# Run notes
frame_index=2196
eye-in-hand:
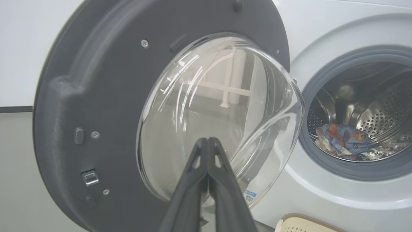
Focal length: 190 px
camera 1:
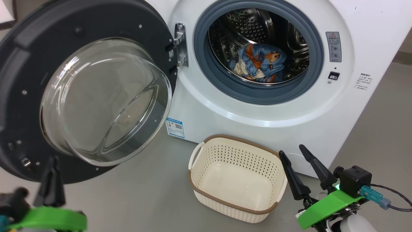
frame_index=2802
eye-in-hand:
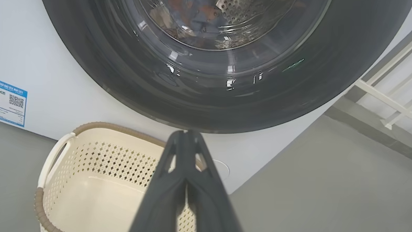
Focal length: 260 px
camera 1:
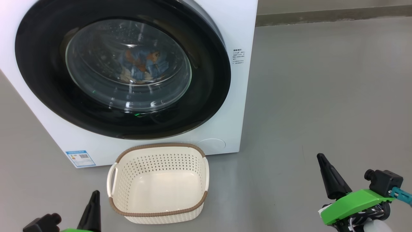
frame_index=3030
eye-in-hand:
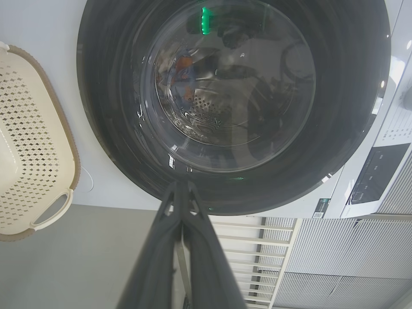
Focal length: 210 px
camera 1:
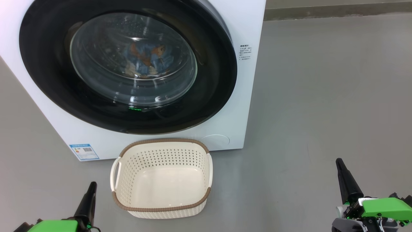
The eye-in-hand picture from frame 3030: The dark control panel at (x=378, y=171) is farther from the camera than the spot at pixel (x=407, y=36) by 130mm.
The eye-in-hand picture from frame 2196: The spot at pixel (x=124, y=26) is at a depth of 155mm.
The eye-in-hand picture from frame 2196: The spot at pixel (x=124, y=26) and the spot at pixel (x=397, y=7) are 466mm apart.
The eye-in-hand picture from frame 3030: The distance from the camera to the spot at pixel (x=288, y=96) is 348mm.
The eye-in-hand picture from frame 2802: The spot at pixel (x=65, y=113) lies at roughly 467mm from the camera.
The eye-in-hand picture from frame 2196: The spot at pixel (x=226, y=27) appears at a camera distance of 222mm.
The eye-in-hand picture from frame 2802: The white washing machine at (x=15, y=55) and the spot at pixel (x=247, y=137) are 432mm apart.
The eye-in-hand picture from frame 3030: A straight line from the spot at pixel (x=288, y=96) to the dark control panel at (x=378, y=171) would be 247mm long.
